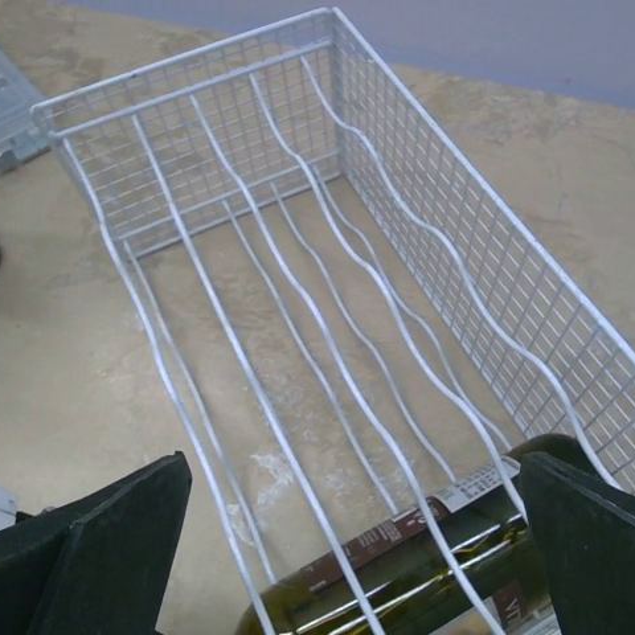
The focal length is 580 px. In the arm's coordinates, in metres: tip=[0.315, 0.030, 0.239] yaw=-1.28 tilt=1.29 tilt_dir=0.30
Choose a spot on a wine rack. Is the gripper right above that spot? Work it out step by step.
Wine rack: pixel (405, 344)
Where the gripper would land: (363, 563)
Error right in the picture ~ 0.031 m
Error up in the picture ~ 0.163 m
Picture right, in the arm's axes = (cos(yaw), sin(yaw)) = (cos(-1.28), sin(-1.28)) = (0.287, -0.958)
Picture up, in the arm's axes = (-sin(yaw), cos(yaw)) = (0.958, 0.287)
Move = error right * picture right + error up * picture up = 0.031 * (0.287, -0.958) + 0.163 * (0.958, 0.287) = (0.165, 0.017) m
Target = tip + move = (0.315, 0.030) + (0.165, 0.017) = (0.480, 0.047) m
Distance to move = sqrt(0.165**2 + 0.017**2) = 0.166 m
Lined up (within 0.02 m)? 0.166 >= 0.02, so no
